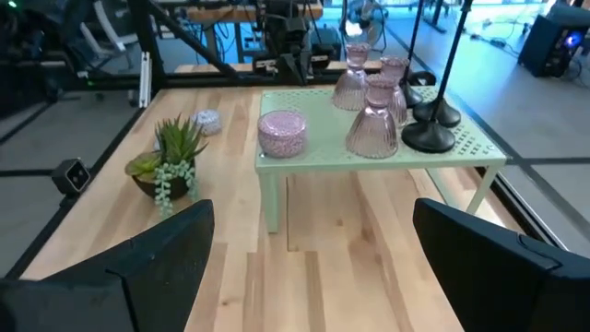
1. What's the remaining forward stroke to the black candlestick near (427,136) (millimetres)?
In the gripper's forward direction, the gap from the tips to the black candlestick near (427,136) measures 282 millimetres.
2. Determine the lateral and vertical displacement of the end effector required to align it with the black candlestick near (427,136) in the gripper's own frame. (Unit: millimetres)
In the tool frame, pointing the fingers straight at the black candlestick near (427,136) calls for a shift of 164 millimetres right and 46 millimetres down.
